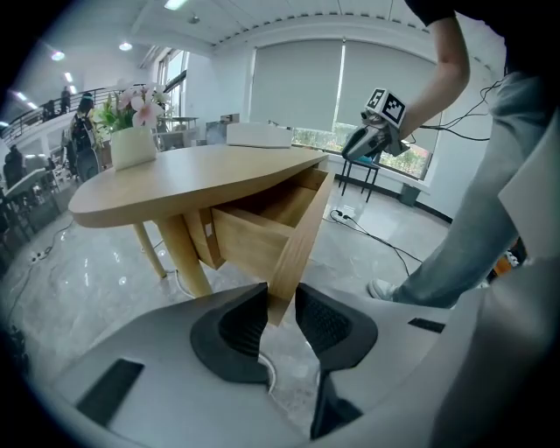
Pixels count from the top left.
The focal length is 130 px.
1. Distance from camera to the bench seen at (192, 175): does it exceed 0.2m?
No
2. Judging from the image, how far is the drawer seen at (254, 241) from the bench seen at (192, 175)?
Approximately 0.089m
3. Tell me how far it is between the surface at (210, 139) and the surface at (388, 170).
Approximately 3.269m
